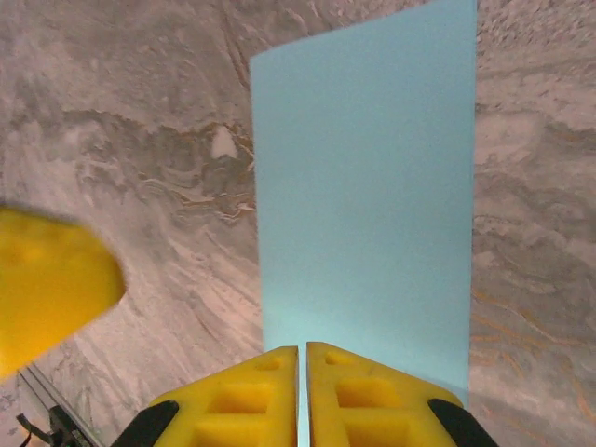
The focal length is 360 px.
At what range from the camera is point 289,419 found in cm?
5.9

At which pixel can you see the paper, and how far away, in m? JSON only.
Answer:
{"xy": [372, 185], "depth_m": 0.141}

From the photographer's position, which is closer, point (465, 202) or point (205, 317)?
point (465, 202)

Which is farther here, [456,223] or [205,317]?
[205,317]

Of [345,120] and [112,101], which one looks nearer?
[345,120]

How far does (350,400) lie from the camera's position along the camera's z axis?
2.85 inches

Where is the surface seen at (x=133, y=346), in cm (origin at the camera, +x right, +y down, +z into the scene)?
(-13.7, 10.2, 29.9)

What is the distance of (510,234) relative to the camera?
0.11 m

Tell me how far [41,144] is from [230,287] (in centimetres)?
34.4

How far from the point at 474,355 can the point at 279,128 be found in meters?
0.12

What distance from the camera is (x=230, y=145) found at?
19.3 cm

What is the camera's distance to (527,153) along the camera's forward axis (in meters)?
0.11

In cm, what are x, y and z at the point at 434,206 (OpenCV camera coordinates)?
(4.7, -0.6, 12.6)

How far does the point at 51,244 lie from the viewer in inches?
4.75

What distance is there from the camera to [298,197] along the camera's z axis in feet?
0.55

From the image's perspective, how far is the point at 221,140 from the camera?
19.8 cm

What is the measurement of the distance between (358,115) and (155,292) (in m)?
0.20
